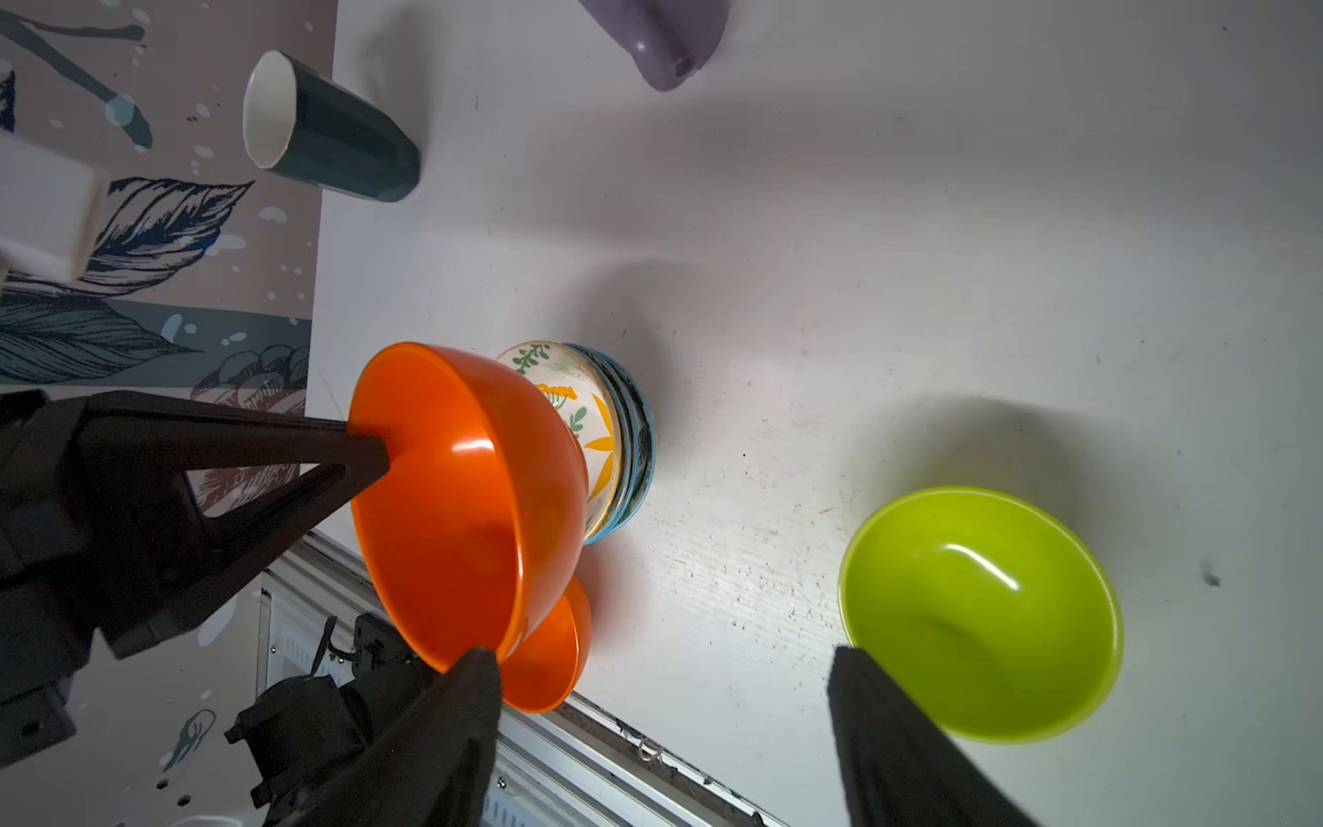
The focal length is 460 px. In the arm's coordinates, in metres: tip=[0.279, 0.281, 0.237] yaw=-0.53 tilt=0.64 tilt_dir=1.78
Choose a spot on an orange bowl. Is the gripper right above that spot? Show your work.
Orange bowl: pixel (470, 521)
Going straight down, the gripper lands at: (822, 493)
Offset right in the image ≈ -0.126 m
Offset up in the image ≈ 0.003 m
Image right, in the arm's axes = (cos(yaw), sin(yaw)) = (cos(-0.53), sin(-0.53)) = (0.863, -0.506)
Image up, in the arm's axes = (-sin(yaw), cos(yaw)) = (0.506, 0.863)
Move = offset right × image right + offset up × image up = -0.126 × (0.863, -0.506) + 0.003 × (0.506, 0.863) = (-0.107, 0.066) m
Goal = tip + move = (0.279, 0.281) + (-0.107, 0.066) = (0.172, 0.347) m
Distance to move = √((-0.107)² + 0.066²) = 0.126 m
Lined up (within 0.02 m)? 0.126 ≥ 0.02, so no
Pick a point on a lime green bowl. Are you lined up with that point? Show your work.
Lime green bowl: pixel (980, 607)
Going straight down, the gripper lands at: (822, 493)
Offset right in the image ≈ 0.084 m
Offset up in the image ≈ -0.050 m
Image right, in the arm's axes = (cos(yaw), sin(yaw)) = (cos(-0.53), sin(-0.53)) = (0.863, -0.506)
Image up, in the arm's axes = (-sin(yaw), cos(yaw)) = (0.506, 0.863)
Move = offset right × image right + offset up × image up = 0.084 × (0.863, -0.506) + (-0.050) × (0.506, 0.863) = (0.047, -0.086) m
Goal = tip + move = (0.279, 0.281) + (0.047, -0.086) = (0.326, 0.195) m
Distance to move = √(0.047² + (-0.086)²) = 0.098 m
Lined up (within 0.02 m)? 0.098 ≥ 0.02, so no
